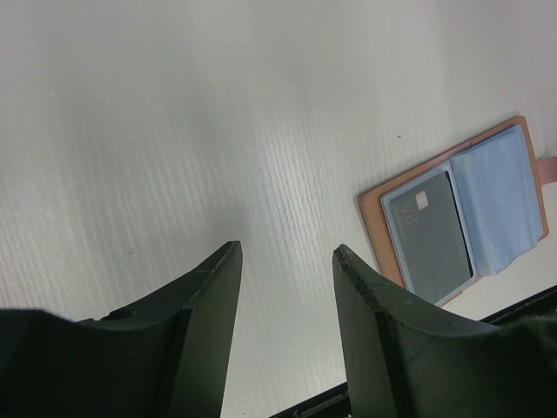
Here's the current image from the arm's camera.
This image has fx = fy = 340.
Prompt: Could you estimate how far the black credit card is from the fingertips of the gripper (millimetres)? Use a full sentence.
Response: From the end effector fingertips to the black credit card it is 123 millimetres.

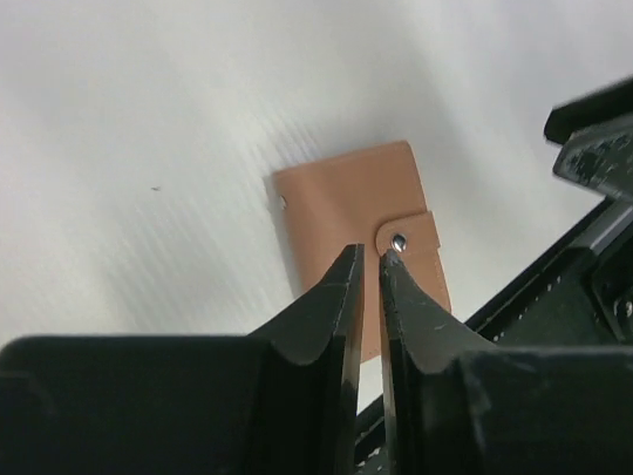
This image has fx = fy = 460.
Prompt: Could you estimate how far the card holder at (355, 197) is from the fingertips of the gripper (millimetres)? Use a full sentence.
Response: From the end effector fingertips to the card holder it is 88 millimetres.

